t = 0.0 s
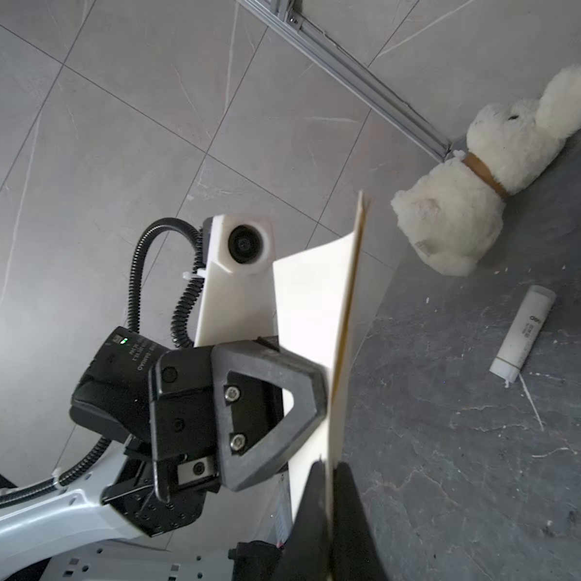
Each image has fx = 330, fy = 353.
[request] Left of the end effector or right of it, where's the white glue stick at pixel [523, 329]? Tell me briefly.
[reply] The white glue stick at pixel [523, 329]? right.
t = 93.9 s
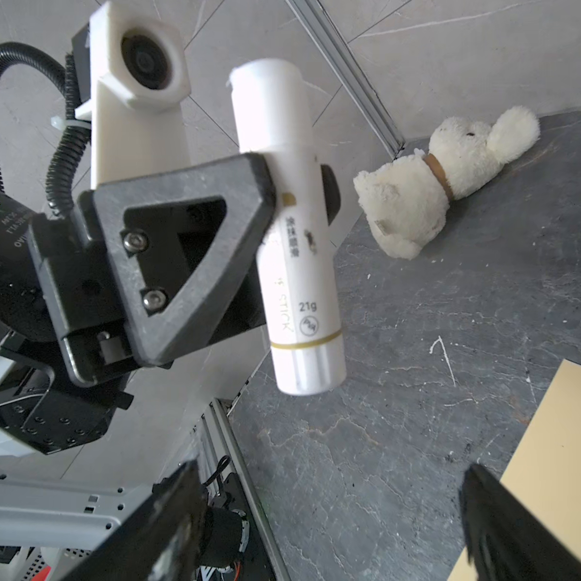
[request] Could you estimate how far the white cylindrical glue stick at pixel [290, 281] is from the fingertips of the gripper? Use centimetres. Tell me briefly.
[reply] 5.4 centimeters in a straight line.
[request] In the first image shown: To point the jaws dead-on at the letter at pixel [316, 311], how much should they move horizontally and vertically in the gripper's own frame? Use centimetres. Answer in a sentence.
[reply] Shift it 0.5 centimeters to the left and 2.6 centimeters up.
